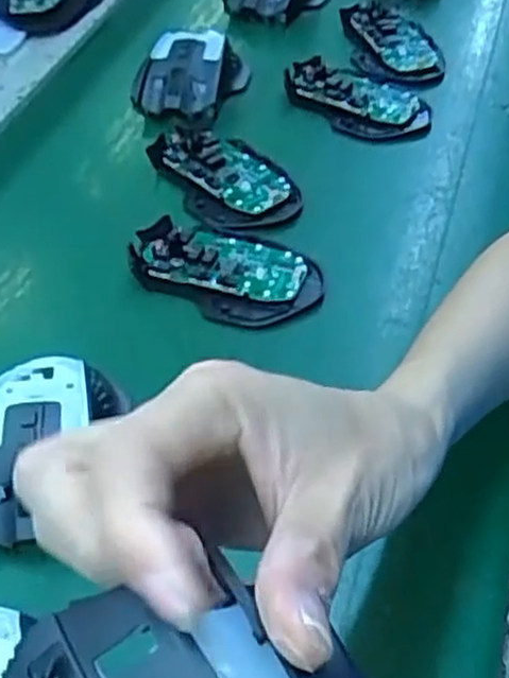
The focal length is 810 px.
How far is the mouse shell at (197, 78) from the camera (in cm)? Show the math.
Endpoints: (134, 78), (250, 78)
Physical size ≈ 8.6 cm
Size in pixels = 250 - 134 = 116 px
Depth = focal length × physical size / size in pixels = 810 × 8.6 / 116 = 60.1 cm
